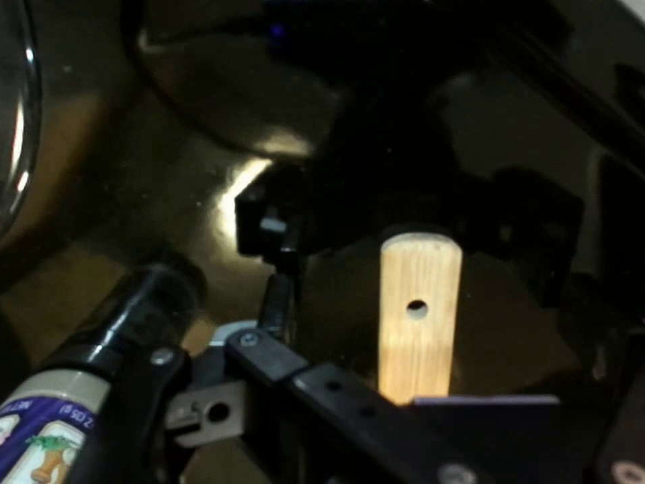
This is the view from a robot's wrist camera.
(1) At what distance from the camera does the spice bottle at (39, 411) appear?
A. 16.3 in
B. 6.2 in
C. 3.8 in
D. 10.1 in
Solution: B
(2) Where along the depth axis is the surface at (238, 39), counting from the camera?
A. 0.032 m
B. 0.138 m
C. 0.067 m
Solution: B
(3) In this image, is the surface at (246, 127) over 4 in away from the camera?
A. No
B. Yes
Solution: B
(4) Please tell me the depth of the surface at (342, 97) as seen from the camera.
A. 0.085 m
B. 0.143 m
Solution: B
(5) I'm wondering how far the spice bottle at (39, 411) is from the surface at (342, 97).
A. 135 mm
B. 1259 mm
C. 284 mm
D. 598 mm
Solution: A
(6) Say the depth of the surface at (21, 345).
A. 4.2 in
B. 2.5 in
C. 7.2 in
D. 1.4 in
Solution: C
